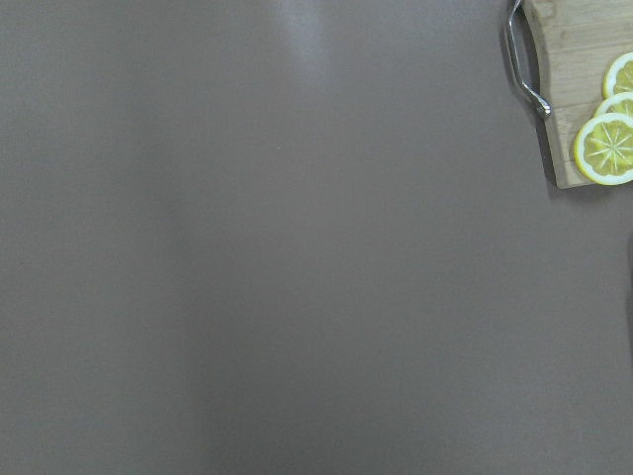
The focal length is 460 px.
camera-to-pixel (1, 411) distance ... 0.364m
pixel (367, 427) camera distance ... 0.372m
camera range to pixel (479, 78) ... 0.389m
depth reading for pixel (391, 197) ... 0.383m
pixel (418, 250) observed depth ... 0.381m
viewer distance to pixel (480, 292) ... 0.381m
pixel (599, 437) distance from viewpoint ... 0.377m
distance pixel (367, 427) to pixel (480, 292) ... 0.144m
